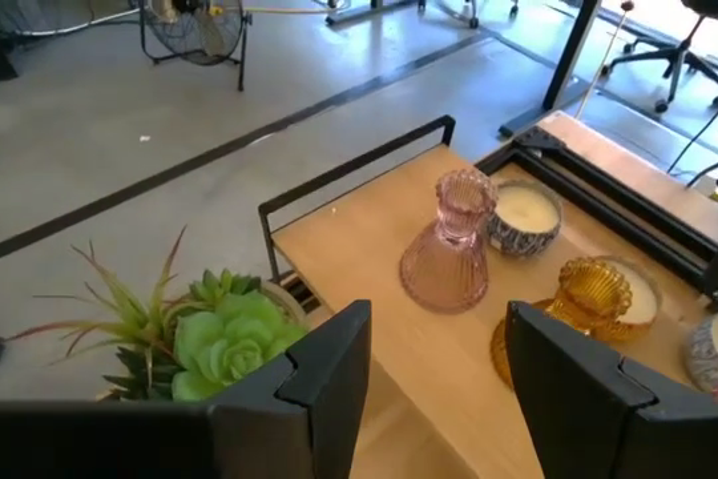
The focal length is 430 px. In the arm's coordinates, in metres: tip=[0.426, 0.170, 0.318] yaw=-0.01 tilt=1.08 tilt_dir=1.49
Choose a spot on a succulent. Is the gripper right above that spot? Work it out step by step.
Succulent: at (221, 331)
Going straight down, the gripper lands: below the picture
Error right in the picture ≈ -0.105 m
Error up in the picture ≈ 0.082 m
Picture right, in the arm's axes = (cos(yaw), sin(yaw)) = (cos(-0.01), sin(-0.01)) = (1.000, -0.010)
Picture up, in the arm's axes = (-sin(yaw), cos(yaw)) = (0.010, 1.000)
Move = error right · picture right + error up · picture up = -0.105 · (1.000, -0.010) + 0.082 · (0.010, 1.000) = (-0.104, 0.083) m
Target = tip + move = (0.426, 0.170) + (-0.104, 0.083) = (0.322, 0.253) m
Length of the move = √((-0.104)² + 0.083²) = 0.133 m
Lined up (within 0.02 m)? 0.133 ≥ 0.02, so no
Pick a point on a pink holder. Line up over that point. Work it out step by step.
Pink holder: at (448, 246)
Going straight down, the gripper lands: below the picture
Error right in the picture ≈ 0.040 m
Error up in the picture ≈ 0.134 m
Picture right, in the arm's axes = (cos(yaw), sin(yaw)) = (cos(-0.01), sin(-0.01)) = (1.000, -0.010)
Picture up, in the arm's axes = (-sin(yaw), cos(yaw)) = (0.010, 1.000)
Move = error right · picture right + error up · picture up = 0.040 · (1.000, -0.010) + 0.134 · (0.010, 1.000) = (0.041, 0.134) m
Target = tip + move = (0.426, 0.170) + (0.041, 0.134) = (0.467, 0.304) m
Length of the move = √(0.041² + 0.134²) = 0.140 m
Lined up before the move (within 0.02 m)? 0.140 ≥ 0.02, so no
